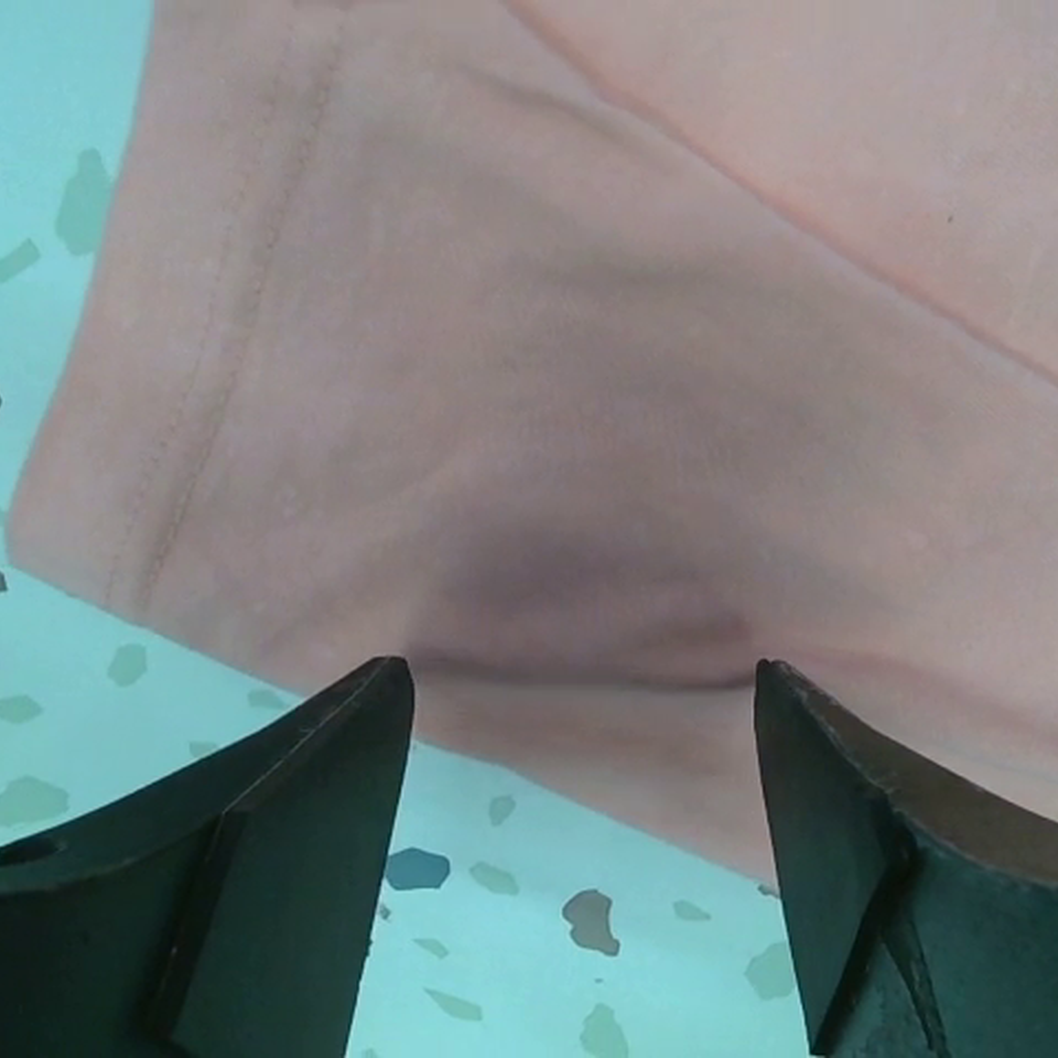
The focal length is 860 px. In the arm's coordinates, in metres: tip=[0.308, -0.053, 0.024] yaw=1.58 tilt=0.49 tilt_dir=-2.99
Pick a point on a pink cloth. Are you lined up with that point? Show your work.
Pink cloth: at (576, 353)
Where the gripper would land: (589, 634)
Offset right in the image ~ -0.002 m
Offset up in the image ~ 0.053 m
Image right, in the arm's axes = (cos(yaw), sin(yaw)) = (cos(1.58), sin(1.58)) = (-0.009, 1.000)
Image up, in the arm's axes = (-sin(yaw), cos(yaw)) = (-1.000, -0.009)
Move = offset right * image right + offset up * image up = -0.002 * (-0.009, 1.000) + 0.053 * (-1.000, -0.009) = (-0.053, -0.002) m
Goal = tip + move = (0.308, -0.053) + (-0.053, -0.002) = (0.255, -0.055) m
Distance to move = sqrt((-0.053)**2 + (-0.002)**2) = 0.053 m
Lined up (within 0.02 m)? 0.053 >= 0.02, so no
